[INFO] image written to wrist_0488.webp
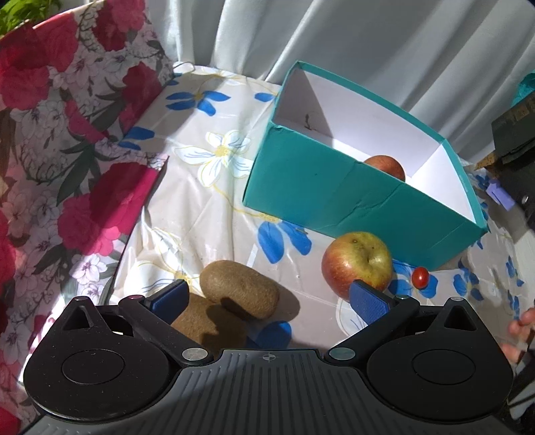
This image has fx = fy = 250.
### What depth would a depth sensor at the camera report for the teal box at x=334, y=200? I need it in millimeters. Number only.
236

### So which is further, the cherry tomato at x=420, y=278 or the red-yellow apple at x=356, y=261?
cherry tomato

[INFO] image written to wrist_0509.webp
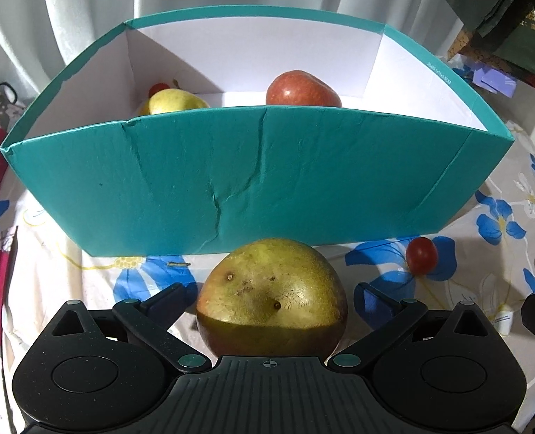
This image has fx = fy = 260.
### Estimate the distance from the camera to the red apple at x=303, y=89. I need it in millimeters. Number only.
198

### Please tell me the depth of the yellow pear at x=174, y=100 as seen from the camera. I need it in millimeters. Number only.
174

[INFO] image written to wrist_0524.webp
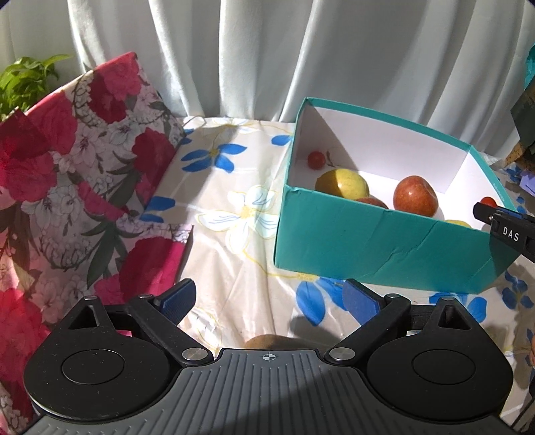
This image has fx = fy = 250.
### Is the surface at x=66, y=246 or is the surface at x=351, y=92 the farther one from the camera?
surface at x=351, y=92

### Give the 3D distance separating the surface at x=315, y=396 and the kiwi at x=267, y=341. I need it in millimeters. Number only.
147

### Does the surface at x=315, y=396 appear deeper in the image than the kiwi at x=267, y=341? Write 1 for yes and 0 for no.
0

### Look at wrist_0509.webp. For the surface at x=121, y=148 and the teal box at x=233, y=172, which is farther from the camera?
teal box at x=233, y=172

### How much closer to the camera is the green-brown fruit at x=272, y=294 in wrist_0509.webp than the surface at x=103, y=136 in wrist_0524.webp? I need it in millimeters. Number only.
159

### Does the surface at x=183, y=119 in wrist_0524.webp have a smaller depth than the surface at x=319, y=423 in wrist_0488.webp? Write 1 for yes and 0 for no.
0

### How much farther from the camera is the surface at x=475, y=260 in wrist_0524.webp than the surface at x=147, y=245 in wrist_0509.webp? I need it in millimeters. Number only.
37

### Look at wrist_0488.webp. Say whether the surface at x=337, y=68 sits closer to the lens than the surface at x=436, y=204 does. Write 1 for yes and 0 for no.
0

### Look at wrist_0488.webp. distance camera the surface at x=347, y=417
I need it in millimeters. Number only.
38

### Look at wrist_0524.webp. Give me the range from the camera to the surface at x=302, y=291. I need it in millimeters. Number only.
244

